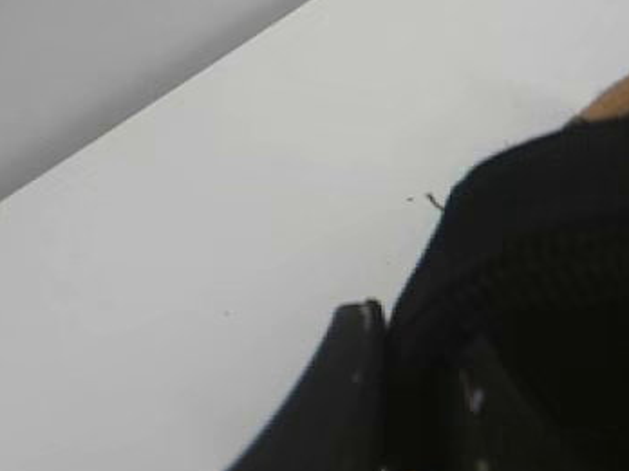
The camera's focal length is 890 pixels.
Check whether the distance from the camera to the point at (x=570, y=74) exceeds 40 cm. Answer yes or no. Yes.
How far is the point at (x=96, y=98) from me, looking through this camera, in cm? 50.5 cm.
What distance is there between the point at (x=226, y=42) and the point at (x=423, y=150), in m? 0.171 m.
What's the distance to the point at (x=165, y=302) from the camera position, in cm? 40.3 cm.
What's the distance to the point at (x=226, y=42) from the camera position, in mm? 552 mm.
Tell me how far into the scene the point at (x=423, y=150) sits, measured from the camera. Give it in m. 0.447 m.
